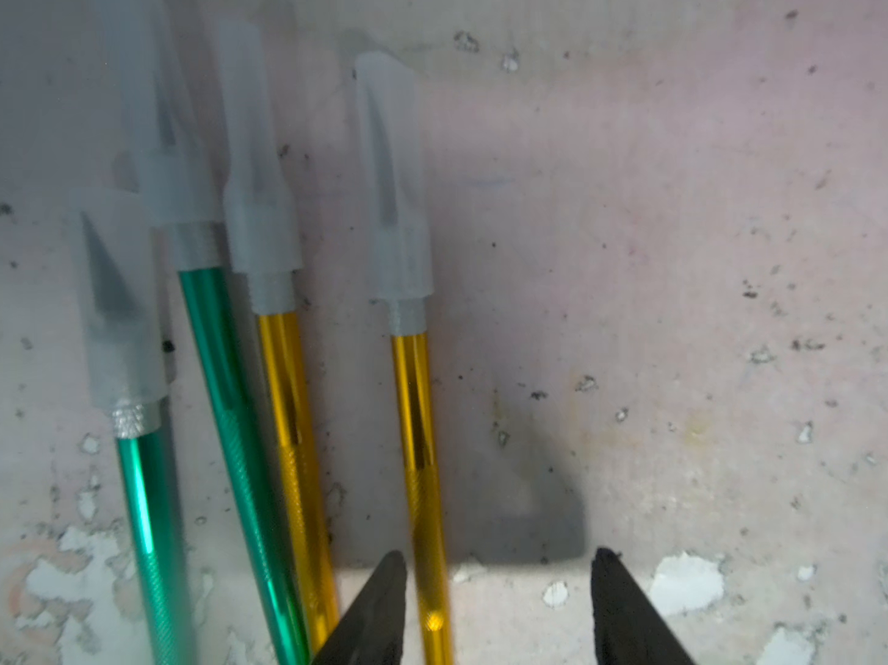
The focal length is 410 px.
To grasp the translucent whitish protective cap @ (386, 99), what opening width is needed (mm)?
I'd say 11 millimetres.
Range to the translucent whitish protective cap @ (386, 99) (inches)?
Its depth is about 3.1 inches.
